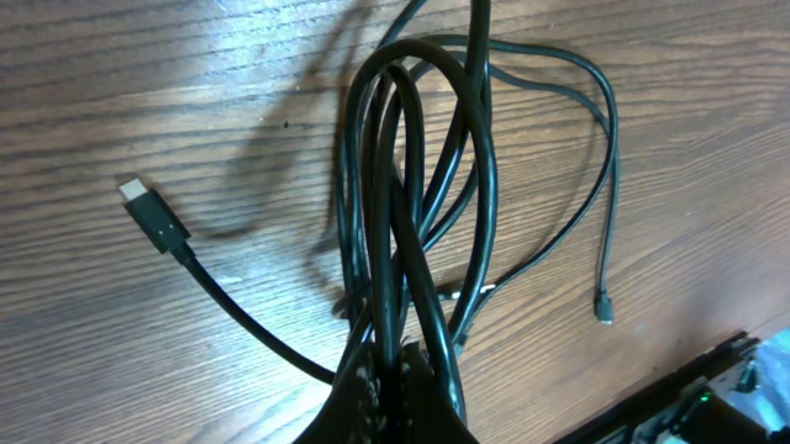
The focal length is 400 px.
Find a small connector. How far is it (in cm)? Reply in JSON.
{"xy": [149, 210], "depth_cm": 15.4}
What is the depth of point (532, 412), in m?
0.356
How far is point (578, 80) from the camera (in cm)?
22.7
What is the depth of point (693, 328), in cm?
44.4
